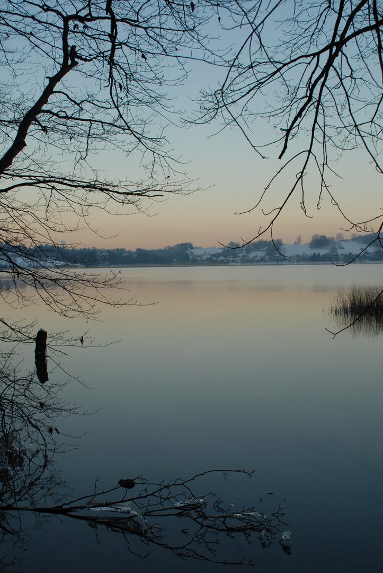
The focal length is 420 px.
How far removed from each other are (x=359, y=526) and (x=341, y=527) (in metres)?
0.16

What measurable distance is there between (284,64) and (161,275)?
55.6m

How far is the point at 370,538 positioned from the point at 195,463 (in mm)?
1873

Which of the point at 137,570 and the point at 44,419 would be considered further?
the point at 44,419

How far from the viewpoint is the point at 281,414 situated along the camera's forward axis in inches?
241

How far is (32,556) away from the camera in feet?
10.9

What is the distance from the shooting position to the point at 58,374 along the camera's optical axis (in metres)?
8.80

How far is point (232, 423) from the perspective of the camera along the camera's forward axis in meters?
5.76

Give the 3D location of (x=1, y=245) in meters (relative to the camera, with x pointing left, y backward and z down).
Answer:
(1.87, -4.18, -0.40)

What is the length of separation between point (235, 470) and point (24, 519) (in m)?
2.07

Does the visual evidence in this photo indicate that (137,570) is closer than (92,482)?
Yes

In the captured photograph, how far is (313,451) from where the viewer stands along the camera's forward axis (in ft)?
16.0

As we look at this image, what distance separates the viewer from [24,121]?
14.5ft

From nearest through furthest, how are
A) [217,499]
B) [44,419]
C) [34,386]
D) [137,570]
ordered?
[137,570], [217,499], [44,419], [34,386]

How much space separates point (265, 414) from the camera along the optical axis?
6.11m

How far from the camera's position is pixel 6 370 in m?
7.77

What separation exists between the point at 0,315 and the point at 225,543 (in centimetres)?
1448

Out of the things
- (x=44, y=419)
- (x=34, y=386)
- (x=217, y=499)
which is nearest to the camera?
(x=217, y=499)

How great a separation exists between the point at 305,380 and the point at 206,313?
961 cm

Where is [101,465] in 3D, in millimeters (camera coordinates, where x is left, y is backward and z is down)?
(994, -4684, 1968)

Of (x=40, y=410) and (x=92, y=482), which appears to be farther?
(x=40, y=410)

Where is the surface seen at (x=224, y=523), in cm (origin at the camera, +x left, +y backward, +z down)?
(-28, -357, 200)

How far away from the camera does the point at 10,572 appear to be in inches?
124
